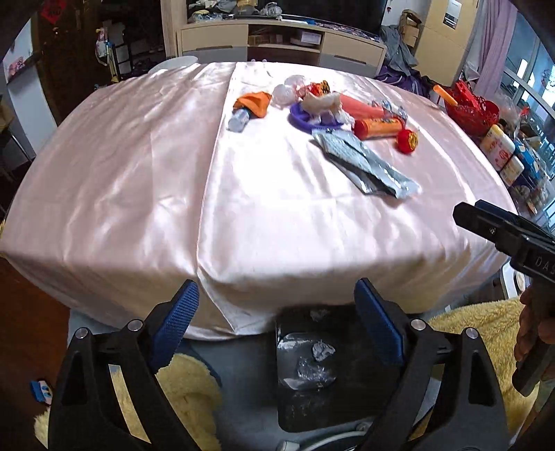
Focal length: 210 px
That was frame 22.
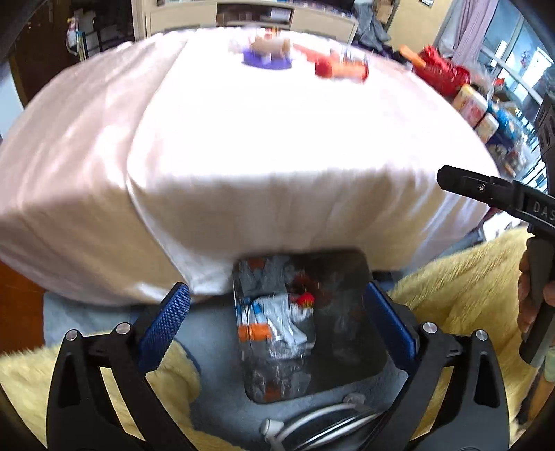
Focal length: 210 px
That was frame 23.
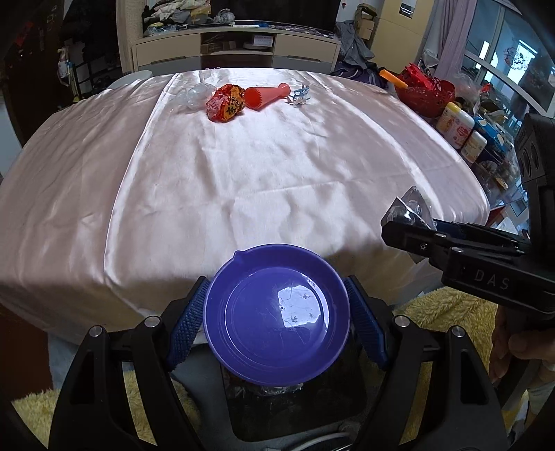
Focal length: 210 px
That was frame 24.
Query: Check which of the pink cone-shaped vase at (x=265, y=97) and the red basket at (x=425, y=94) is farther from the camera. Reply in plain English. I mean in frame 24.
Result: From the camera's viewpoint, the farther of the pink cone-shaped vase at (x=265, y=97) and the red basket at (x=425, y=94) is the red basket.
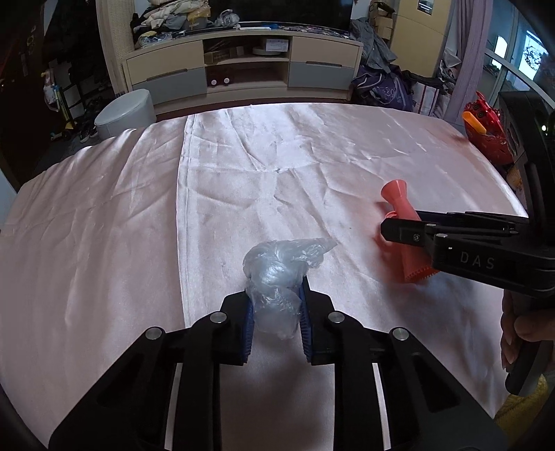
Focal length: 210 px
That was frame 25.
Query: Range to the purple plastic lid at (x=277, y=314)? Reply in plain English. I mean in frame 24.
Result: The distance from the camera to the purple plastic lid at (x=277, y=314) is 10.2 cm.
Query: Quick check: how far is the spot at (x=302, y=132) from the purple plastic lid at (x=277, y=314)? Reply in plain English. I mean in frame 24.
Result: In the real scene, the spot at (x=302, y=132) and the purple plastic lid at (x=277, y=314) are separated by 24.2 cm, point to point.
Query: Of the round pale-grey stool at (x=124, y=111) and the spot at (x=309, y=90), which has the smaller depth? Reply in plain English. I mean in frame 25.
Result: The round pale-grey stool at (x=124, y=111) and the spot at (x=309, y=90) differ in depth, and the closer of them is the round pale-grey stool at (x=124, y=111).
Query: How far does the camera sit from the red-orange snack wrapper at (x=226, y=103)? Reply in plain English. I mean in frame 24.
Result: The range from the camera to the red-orange snack wrapper at (x=226, y=103) is 24.7 cm.
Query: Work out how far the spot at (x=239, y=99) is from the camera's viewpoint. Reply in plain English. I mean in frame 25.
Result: The distance between the camera and the spot at (x=239, y=99) comes out to 118.6 cm.
